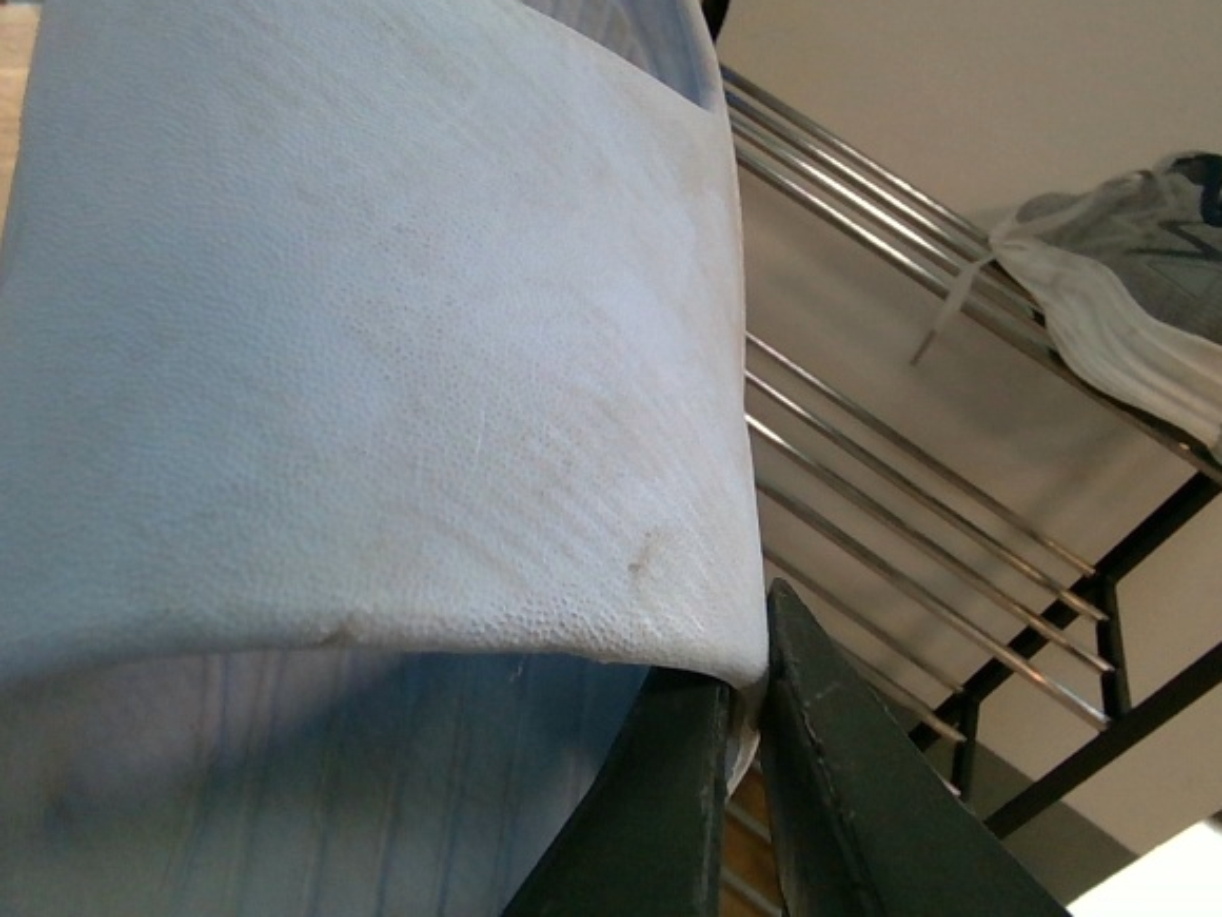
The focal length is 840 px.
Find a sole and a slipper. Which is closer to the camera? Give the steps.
Sole: at (1153, 367), depth ≈ 39.1 cm
Slipper: at (376, 483), depth ≈ 6.2 cm
Depths: 6.2 < 39.1
Answer: slipper
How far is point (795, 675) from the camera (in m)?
0.077
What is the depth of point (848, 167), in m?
0.560
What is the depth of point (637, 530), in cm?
7.2
